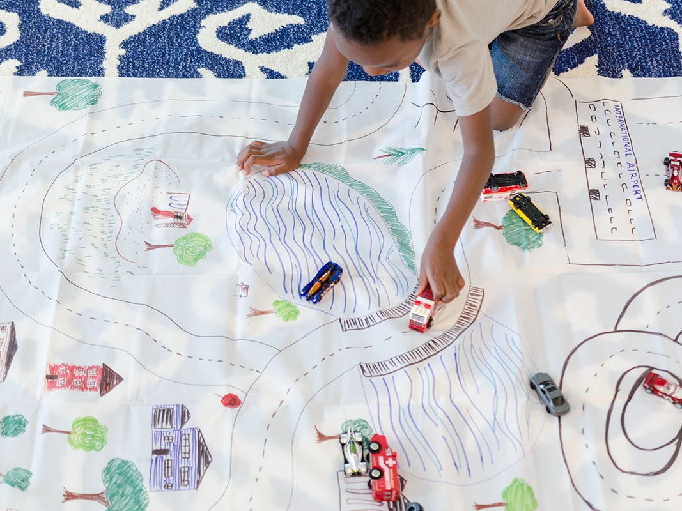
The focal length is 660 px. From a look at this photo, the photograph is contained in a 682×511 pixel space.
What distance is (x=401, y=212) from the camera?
1.06 meters

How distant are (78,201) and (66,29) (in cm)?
44

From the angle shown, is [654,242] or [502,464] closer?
[502,464]

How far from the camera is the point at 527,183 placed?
3.53 feet

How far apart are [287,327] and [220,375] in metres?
0.12

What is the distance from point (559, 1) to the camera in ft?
3.43

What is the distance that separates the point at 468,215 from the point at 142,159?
0.54m

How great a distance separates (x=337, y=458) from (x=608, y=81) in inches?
33.2

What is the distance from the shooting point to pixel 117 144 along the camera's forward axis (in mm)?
1109

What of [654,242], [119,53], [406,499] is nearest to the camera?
[406,499]

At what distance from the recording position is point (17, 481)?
2.70 ft

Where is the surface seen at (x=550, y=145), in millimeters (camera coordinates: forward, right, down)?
(1130, 356, -186)

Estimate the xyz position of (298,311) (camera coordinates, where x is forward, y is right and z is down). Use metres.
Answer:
(0.96, -0.06, 0.08)

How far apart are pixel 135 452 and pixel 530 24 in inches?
33.5

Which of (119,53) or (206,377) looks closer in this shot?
(206,377)

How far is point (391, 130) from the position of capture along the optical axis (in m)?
1.14

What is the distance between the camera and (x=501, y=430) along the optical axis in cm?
88

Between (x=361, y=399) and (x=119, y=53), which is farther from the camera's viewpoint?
(x=119, y=53)

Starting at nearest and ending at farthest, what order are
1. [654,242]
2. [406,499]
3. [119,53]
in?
[406,499] < [654,242] < [119,53]

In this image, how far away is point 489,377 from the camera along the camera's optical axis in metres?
0.91

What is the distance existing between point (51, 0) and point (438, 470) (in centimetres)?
116

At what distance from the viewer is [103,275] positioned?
3.22 feet

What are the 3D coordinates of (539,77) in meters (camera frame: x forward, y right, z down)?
(1.09, 0.33, -0.29)
